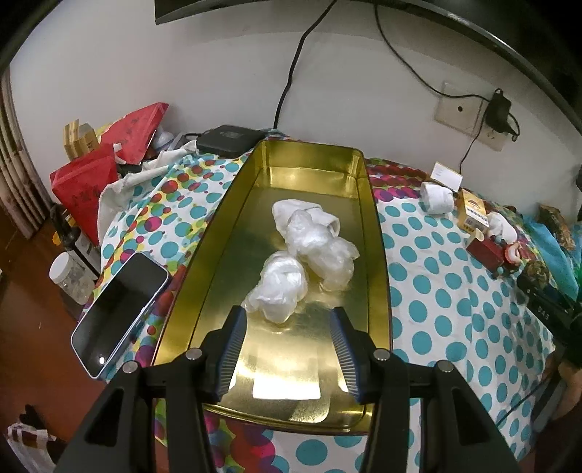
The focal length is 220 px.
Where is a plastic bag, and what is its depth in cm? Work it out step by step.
Location: (282, 286)
Edge pixels: (264, 316), (295, 259)
Span in the image = √((295 - 264)² + (316 - 259)²) = 65 px
Actual span ≈ 5.6 cm
Depth = focal length × actual span / span in the image = 220 × 5.6 / 65 = 19.0 cm
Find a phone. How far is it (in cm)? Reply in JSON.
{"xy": [116, 314], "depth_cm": 17.9}
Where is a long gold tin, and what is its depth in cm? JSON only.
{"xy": [287, 383], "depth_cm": 16.0}
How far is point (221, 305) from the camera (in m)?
0.201
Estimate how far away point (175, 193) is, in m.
0.312
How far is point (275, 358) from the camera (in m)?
0.173
